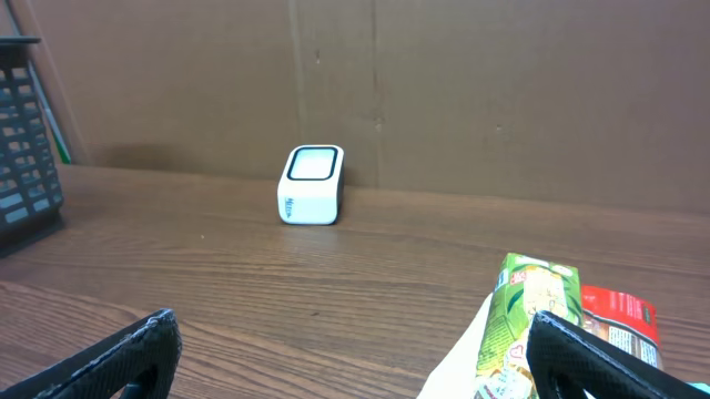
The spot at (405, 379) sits 29.7 cm from the camera.
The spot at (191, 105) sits 74.3 cm from the camera.
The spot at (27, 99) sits 49.8 cm from the camera.
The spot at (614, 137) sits 52.2 cm from the camera.
